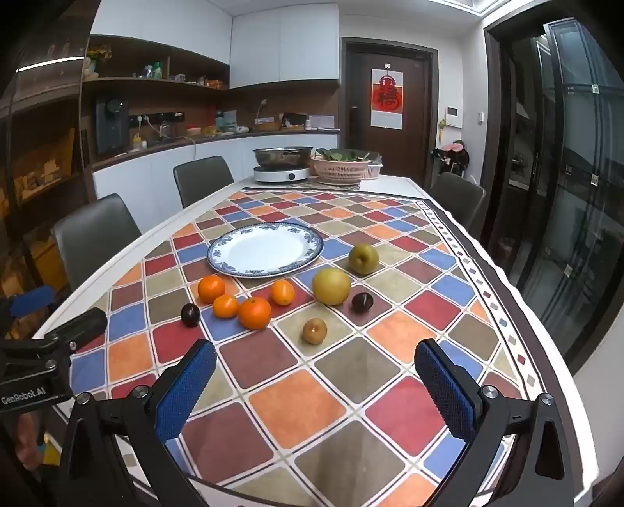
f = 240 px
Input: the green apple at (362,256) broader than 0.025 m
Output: Yes.
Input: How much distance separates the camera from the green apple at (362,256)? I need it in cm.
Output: Approximately 36.4 cm.
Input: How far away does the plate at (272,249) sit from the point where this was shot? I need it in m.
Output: Approximately 0.452 m.
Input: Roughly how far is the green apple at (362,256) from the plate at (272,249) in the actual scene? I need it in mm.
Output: Approximately 179 mm.
